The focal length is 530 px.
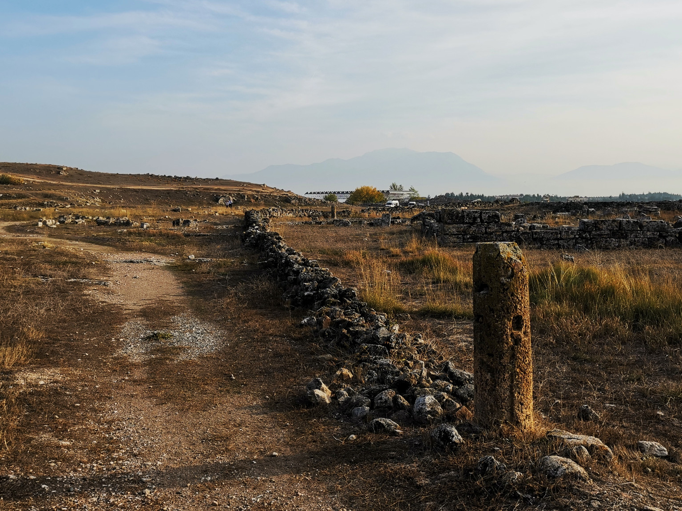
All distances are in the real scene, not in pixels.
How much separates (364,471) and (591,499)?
1630 mm

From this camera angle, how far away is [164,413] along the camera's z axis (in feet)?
17.6

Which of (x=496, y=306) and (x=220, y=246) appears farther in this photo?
(x=220, y=246)

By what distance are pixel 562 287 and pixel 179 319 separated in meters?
6.78

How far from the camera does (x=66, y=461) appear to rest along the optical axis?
4297mm

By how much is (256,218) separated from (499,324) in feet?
80.8

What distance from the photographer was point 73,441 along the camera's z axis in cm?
468

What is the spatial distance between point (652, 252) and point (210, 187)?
69.2 metres

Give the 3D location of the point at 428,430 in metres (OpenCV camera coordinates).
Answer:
(0.76, 1.52, 4.54)

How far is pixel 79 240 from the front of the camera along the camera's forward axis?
2091 centimetres

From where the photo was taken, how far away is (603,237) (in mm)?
18933

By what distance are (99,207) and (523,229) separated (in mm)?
34784

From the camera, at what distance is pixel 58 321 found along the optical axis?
8.71 meters

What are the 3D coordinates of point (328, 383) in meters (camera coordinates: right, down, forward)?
(-0.13, 1.46, 6.06)

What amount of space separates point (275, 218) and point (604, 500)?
116ft

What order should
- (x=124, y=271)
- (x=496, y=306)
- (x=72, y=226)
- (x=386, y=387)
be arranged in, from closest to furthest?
(x=496, y=306), (x=386, y=387), (x=124, y=271), (x=72, y=226)

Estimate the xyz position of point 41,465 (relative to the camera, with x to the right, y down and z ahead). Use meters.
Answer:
(-2.30, 1.62, 4.22)

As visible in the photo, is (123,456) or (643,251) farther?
(643,251)

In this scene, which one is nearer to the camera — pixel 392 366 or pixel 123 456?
pixel 123 456

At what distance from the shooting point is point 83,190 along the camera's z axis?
189ft

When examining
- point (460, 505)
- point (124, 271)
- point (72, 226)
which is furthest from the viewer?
point (72, 226)

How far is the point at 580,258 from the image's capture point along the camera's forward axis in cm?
1485

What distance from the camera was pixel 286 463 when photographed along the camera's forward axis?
4.32m
